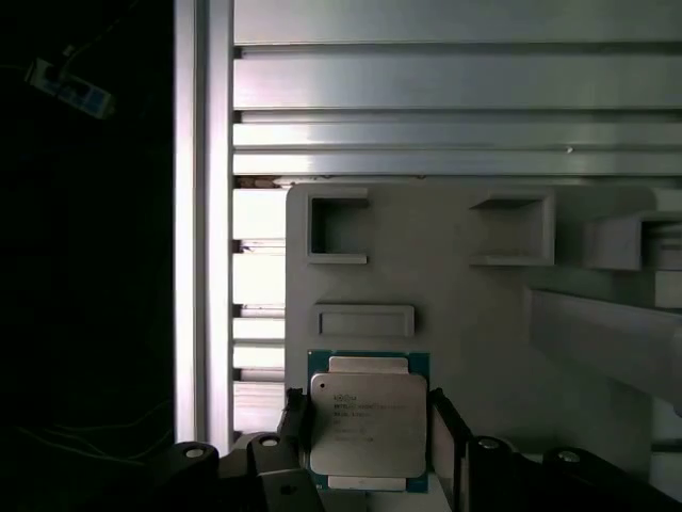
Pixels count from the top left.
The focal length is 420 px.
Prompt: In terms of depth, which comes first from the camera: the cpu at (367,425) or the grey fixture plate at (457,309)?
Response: the cpu

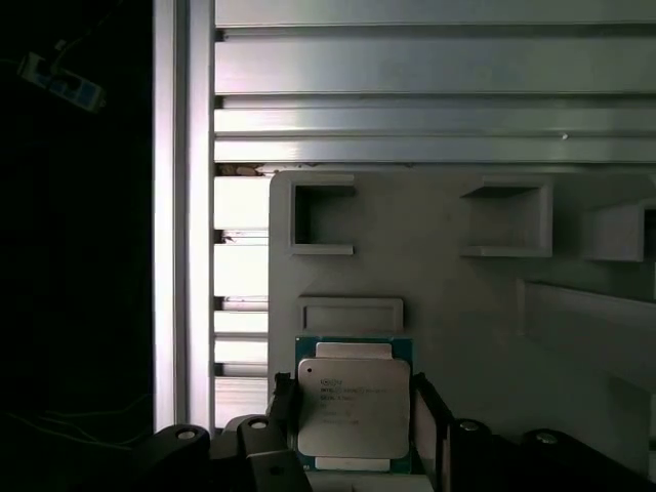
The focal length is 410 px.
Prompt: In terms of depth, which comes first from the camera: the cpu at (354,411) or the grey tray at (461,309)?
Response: the cpu

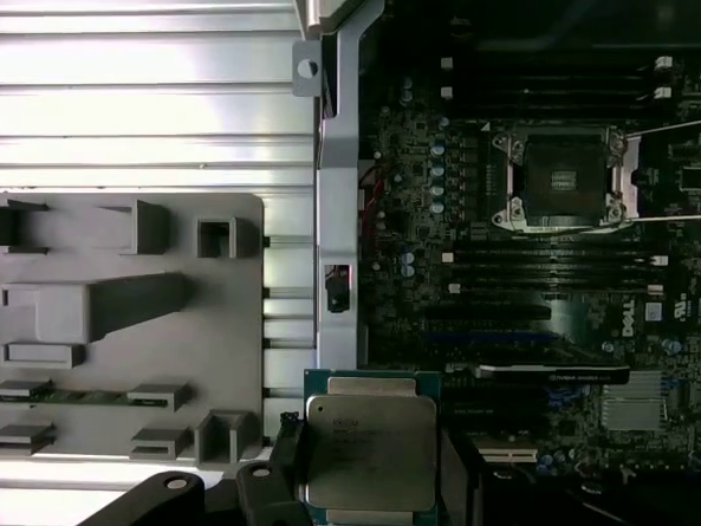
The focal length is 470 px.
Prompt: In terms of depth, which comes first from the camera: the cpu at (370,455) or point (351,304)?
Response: the cpu at (370,455)

